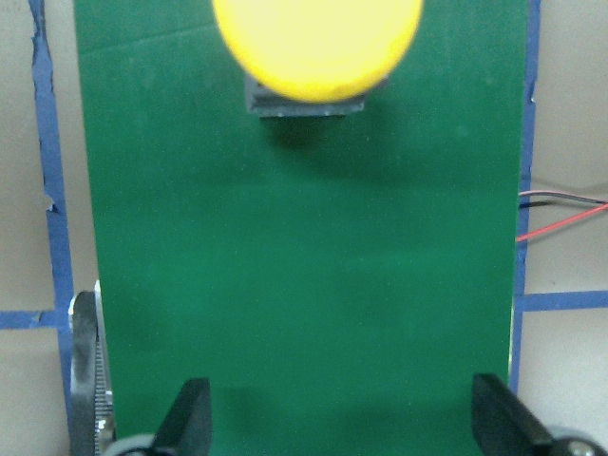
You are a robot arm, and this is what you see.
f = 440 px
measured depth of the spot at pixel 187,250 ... 15.5 centimeters
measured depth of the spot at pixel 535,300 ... 23.8 centimeters
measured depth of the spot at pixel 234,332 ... 16.0 centimeters
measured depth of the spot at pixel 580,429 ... 25.2 centimeters
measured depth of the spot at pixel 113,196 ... 15.0 centimeters
